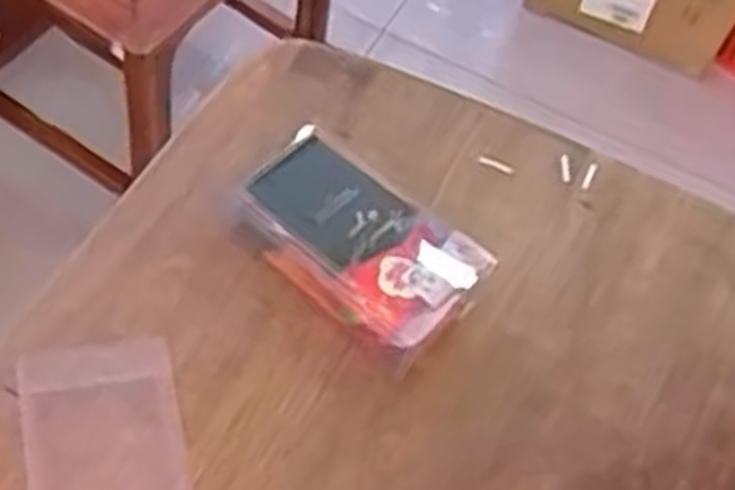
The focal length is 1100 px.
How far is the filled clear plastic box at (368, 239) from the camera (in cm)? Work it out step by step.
Edges: (256, 171), (455, 313)
Physical size ≈ 14.6 cm
Size in the image = √((455 − 256)² + (313 − 171)²) = 244 px
Distance = focal length × physical size ÷ size in the image = 1100 × 14.6 ÷ 244 = 65.8 cm
